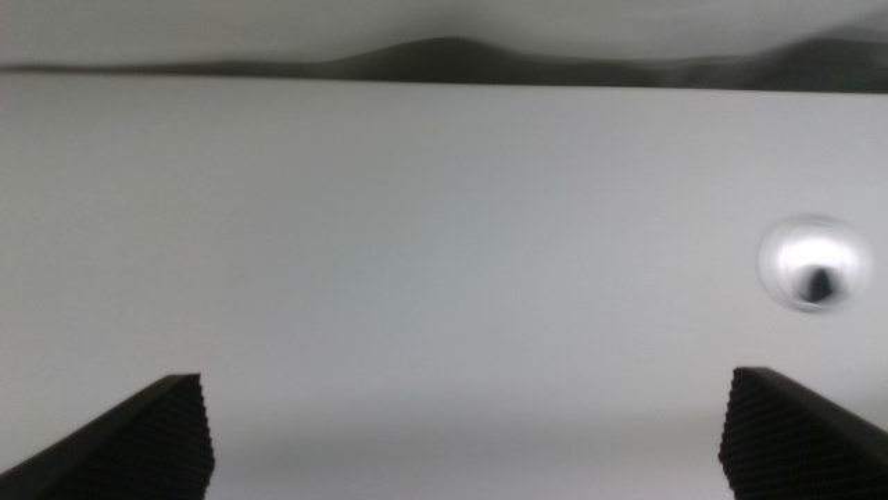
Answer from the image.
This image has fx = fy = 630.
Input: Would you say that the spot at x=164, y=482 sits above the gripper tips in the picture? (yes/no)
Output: no
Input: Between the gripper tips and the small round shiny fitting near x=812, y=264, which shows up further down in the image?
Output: the gripper tips
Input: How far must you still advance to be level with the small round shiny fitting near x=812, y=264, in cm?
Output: 23.8 cm
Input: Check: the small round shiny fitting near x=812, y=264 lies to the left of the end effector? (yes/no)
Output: no
